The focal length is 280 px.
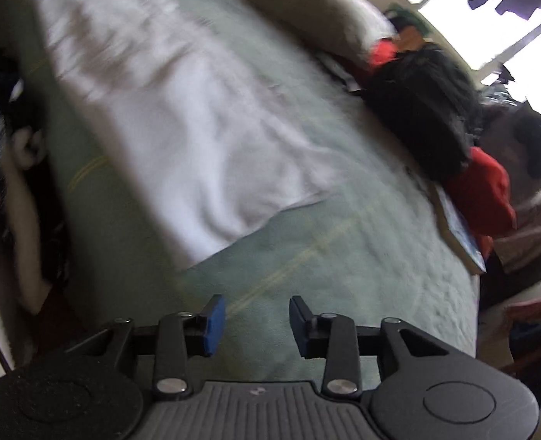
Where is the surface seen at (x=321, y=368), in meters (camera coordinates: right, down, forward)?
(0.046, 0.128, 0.224)

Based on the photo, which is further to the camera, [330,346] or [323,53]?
[323,53]

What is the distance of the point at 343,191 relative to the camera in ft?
1.223

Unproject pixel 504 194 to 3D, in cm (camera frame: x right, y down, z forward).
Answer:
(82.7, -10.4, 76.7)

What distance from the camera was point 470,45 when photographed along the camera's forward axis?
168.3cm

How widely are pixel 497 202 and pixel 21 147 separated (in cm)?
112.9

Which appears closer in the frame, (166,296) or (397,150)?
(166,296)

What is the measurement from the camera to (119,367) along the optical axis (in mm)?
61

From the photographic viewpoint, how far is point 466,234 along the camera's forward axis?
0.715 meters

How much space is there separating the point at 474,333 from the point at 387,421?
68.5 cm

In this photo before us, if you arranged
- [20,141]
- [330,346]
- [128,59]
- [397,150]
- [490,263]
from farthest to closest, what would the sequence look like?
[490,263] → [397,150] → [128,59] → [20,141] → [330,346]

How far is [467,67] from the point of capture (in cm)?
178.2

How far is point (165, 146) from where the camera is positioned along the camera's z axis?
222mm

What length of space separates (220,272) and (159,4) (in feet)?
1.483

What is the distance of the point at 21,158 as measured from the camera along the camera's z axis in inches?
7.30

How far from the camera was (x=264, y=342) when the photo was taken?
0.209 metres

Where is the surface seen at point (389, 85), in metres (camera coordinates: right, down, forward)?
(0.292, -0.328, 0.605)

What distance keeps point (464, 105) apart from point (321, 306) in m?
0.748

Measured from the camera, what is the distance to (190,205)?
21.1cm

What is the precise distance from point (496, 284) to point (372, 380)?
194.4 cm

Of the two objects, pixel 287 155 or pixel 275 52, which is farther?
pixel 275 52

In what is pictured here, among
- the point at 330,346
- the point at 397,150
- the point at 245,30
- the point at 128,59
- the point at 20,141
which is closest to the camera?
the point at 330,346

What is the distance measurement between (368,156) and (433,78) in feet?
1.219
